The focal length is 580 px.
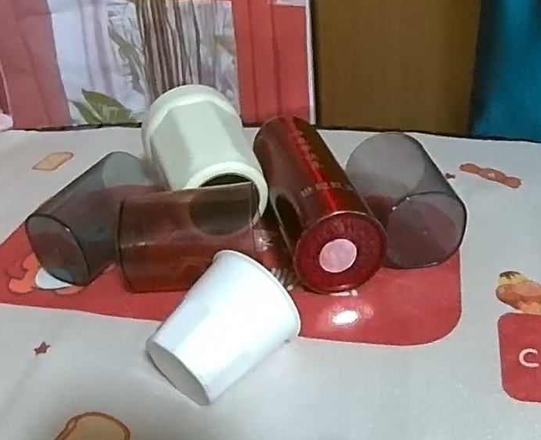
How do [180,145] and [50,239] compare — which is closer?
[50,239]

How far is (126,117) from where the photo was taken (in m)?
0.890

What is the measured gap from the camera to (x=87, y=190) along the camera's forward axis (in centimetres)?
41.4

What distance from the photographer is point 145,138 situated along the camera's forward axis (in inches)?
19.72

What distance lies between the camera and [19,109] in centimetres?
89.4

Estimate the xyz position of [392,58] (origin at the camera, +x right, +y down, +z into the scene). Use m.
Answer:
(0.147, -0.204, 0.695)

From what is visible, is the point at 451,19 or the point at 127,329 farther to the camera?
the point at 451,19

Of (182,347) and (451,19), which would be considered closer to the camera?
(182,347)

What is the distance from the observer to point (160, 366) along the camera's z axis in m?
0.315

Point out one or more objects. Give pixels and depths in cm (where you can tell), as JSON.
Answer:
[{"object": "dark red cup", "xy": [322, 205], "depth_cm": 36.8}, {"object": "small white cup", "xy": [226, 326], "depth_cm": 29.4}, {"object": "grey see-through cup", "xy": [77, 229]}, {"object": "brown see-through cup", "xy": [182, 241]}, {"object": "cream cup", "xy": [201, 147], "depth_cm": 43.1}]

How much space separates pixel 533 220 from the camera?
1.460 feet

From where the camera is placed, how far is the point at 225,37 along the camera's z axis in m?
0.810

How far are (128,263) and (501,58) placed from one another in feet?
1.372

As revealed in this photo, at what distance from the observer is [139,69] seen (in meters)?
0.845

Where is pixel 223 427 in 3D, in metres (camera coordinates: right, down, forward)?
(-0.026, 0.109, 0.294)

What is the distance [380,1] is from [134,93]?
397 mm

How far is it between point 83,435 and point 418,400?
7.33 inches

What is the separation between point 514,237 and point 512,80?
0.711 feet
